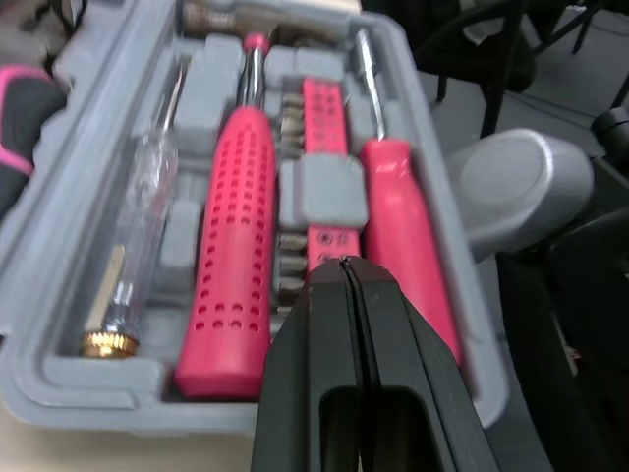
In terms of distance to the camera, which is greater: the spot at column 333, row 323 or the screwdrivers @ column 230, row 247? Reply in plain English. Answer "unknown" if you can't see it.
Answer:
In this photo, of the spot at column 333, row 323 and the screwdrivers @ column 230, row 247, the more distant one is the screwdrivers @ column 230, row 247.
